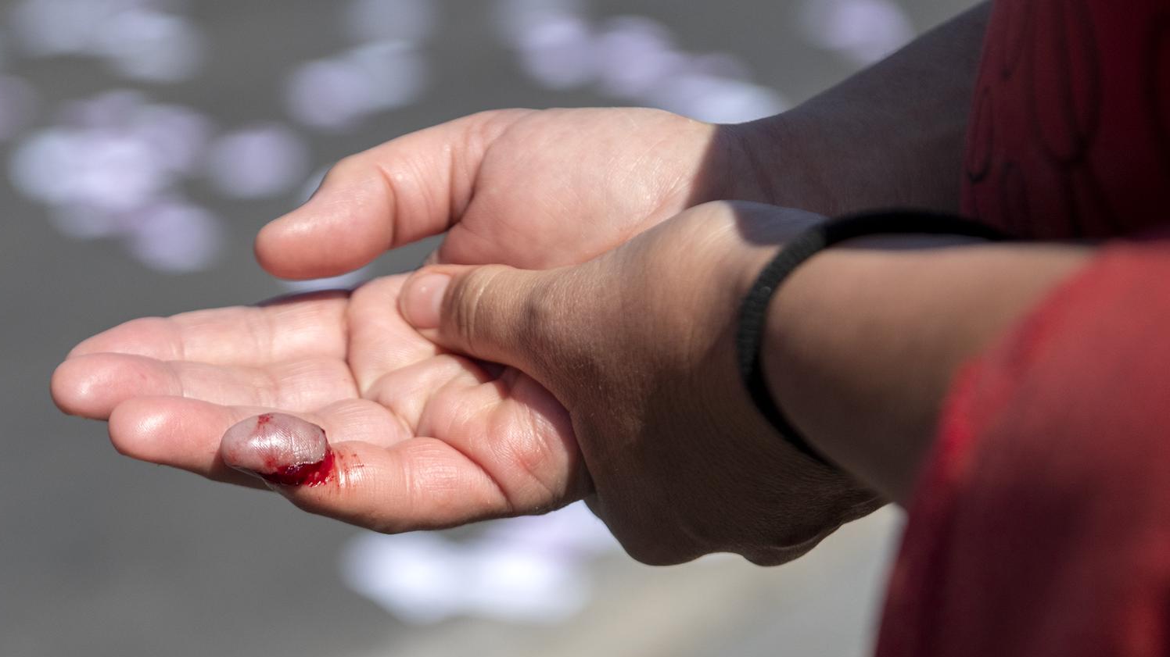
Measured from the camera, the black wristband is 426 millimetres away.
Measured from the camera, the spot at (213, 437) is 537 millimetres away.
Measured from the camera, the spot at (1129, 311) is 333 millimetres away.
